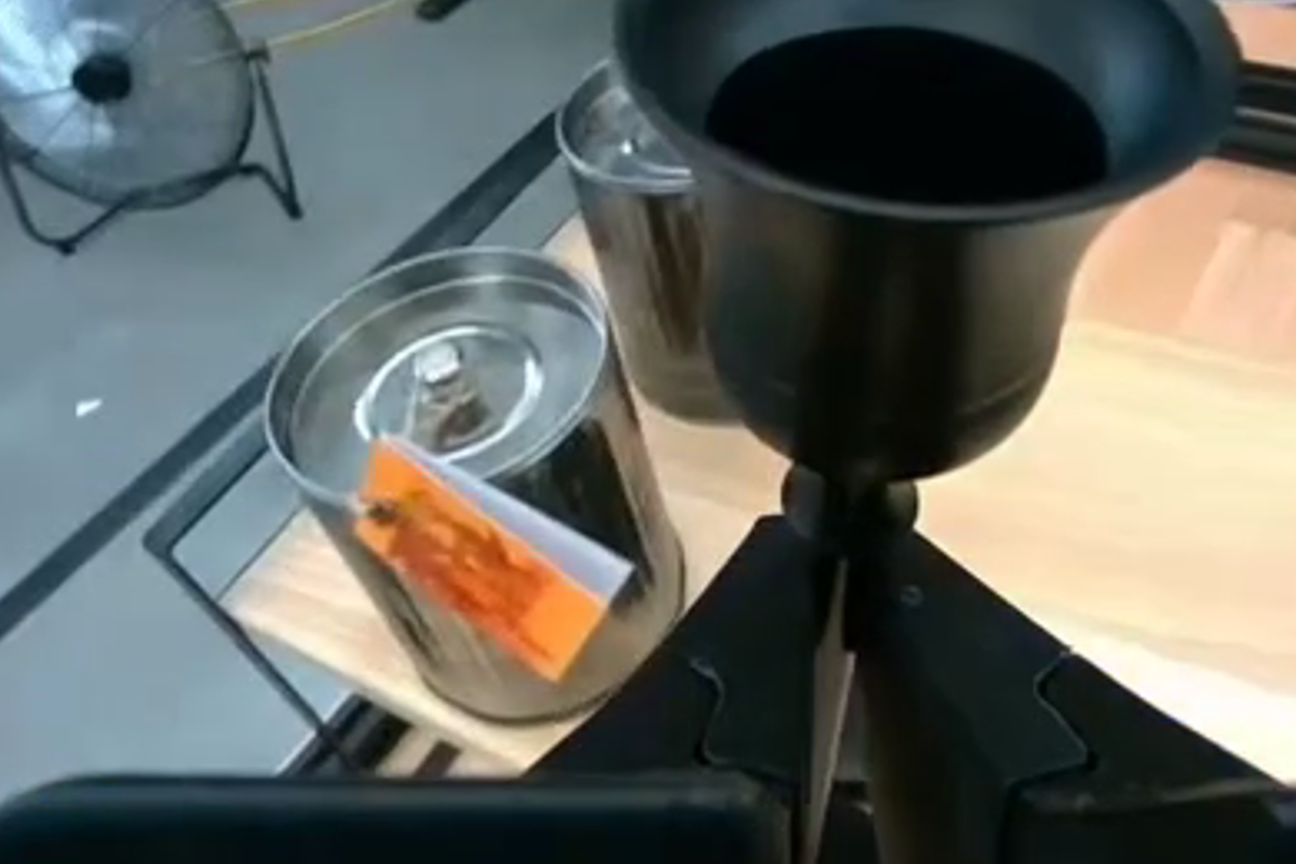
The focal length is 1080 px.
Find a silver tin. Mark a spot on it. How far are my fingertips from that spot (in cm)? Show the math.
Where the fingertips would meet: pixel (824, 566), depth ~ 11.0 cm
Silver tin: pixel (453, 360), depth ~ 23.7 cm
Ahead = object depth - fingertip depth = 23.7 - 11.0 = 12.7 cm
Right of the fingertips ~ -7.0 cm
Down from the fingertips ~ -2.3 cm
Straight-line distance = sqrt(ahead**2 + right**2 + down**2) = sqrt(12.7**2 + (-7.0)**2 + (-2.3)**2) = 14.7 cm
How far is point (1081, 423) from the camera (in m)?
0.322
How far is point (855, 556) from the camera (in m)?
0.095
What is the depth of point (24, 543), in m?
1.792
